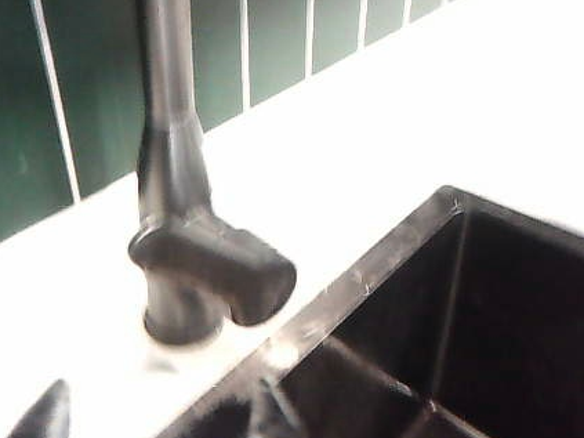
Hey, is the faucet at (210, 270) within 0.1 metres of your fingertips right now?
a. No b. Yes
a.
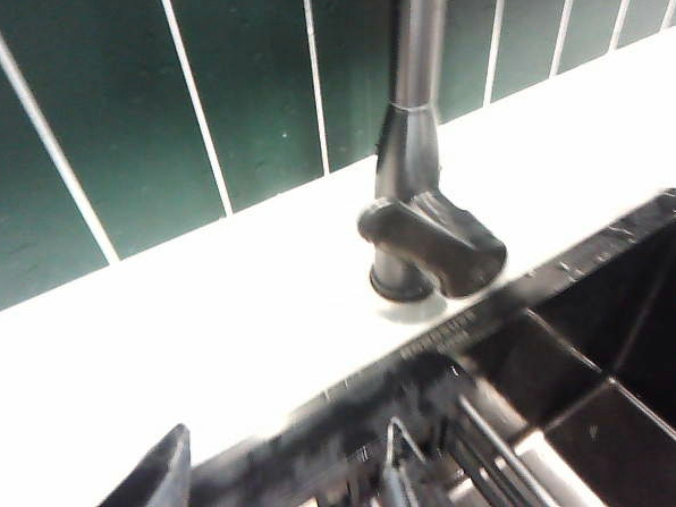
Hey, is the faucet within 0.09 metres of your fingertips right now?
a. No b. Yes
a.
